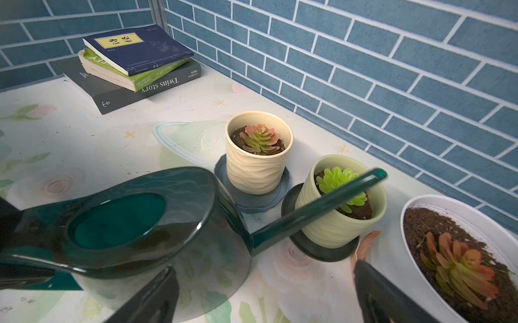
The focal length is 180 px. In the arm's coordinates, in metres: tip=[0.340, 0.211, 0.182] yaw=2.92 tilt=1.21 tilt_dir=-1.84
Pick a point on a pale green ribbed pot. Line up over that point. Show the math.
Pale green ribbed pot: pixel (334, 227)
Where the gripper would land: (243, 314)
Error right in the picture ≈ 0.104 m
Error up in the picture ≈ 0.079 m
Picture right, in the arm's axes = (cos(yaw), sin(yaw)) = (cos(2.92), sin(2.92)) = (-0.976, 0.220)
Picture up, in the arm's axes = (-sin(yaw), cos(yaw)) = (-0.220, -0.976)
Move = error right · picture right + error up · picture up = 0.104 · (-0.976, 0.220) + 0.079 · (-0.220, -0.976) = (-0.119, -0.054) m
Target = tip + move = (0.340, 0.211) + (-0.119, -0.054) = (0.221, 0.157) m
Distance to move = √((-0.119)² + (-0.054)²) = 0.131 m
Lined up to begin with (within 0.02 m)? 0.131 ≥ 0.02, so no
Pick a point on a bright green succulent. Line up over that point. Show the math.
Bright green succulent: pixel (336, 179)
Where the gripper would land: (243, 314)
Error right in the picture ≈ 0.111 m
Error up in the picture ≈ 0.133 m
Picture right, in the arm's axes = (cos(yaw), sin(yaw)) = (cos(2.92), sin(2.92)) = (-0.976, 0.220)
Picture up, in the arm's axes = (-sin(yaw), cos(yaw)) = (-0.220, -0.976)
Move = error right · picture right + error up · picture up = 0.111 · (-0.976, 0.220) + 0.133 · (-0.220, -0.976) = (-0.138, -0.105) m
Target = tip + move = (0.340, 0.211) + (-0.138, -0.105) = (0.202, 0.106) m
Distance to move = √((-0.138)² + (-0.105)²) = 0.173 m
Lined up to begin with (within 0.02 m)? 0.173 ≥ 0.02, so no
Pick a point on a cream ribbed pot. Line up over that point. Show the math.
Cream ribbed pot: pixel (255, 170)
Where the gripper would land: (243, 314)
Error right in the picture ≈ 0.001 m
Error up in the picture ≈ 0.150 m
Picture right, in the arm's axes = (cos(yaw), sin(yaw)) = (cos(2.92), sin(2.92)) = (-0.976, 0.220)
Picture up, in the arm's axes = (-sin(yaw), cos(yaw)) = (-0.220, -0.976)
Move = error right · picture right + error up · picture up = 0.001 · (-0.976, 0.220) + 0.150 · (-0.220, -0.976) = (-0.034, -0.146) m
Target = tip + move = (0.340, 0.211) + (-0.034, -0.146) = (0.306, 0.065) m
Distance to move = √((-0.034)² + (-0.146)²) = 0.150 m
Lined up to begin with (within 0.02 m)? 0.150 ≥ 0.02, so no
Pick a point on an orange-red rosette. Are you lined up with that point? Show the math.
Orange-red rosette: pixel (460, 268)
Where the gripper would land: (243, 314)
Error right in the picture ≈ 0.206 m
Error up in the picture ≈ 0.029 m
Picture right, in the arm's axes = (cos(yaw), sin(yaw)) = (cos(2.92), sin(2.92)) = (-0.976, 0.220)
Picture up, in the arm's axes = (-sin(yaw), cos(yaw)) = (-0.220, -0.976)
Move = error right · picture right + error up · picture up = 0.206 · (-0.976, 0.220) + 0.029 · (-0.220, -0.976) = (-0.207, 0.017) m
Target = tip + move = (0.340, 0.211) + (-0.207, 0.017) = (0.133, 0.228) m
Distance to move = √((-0.207)² + 0.017²) = 0.208 m
Lined up (within 0.02 m)? 0.208 ≥ 0.02, so no
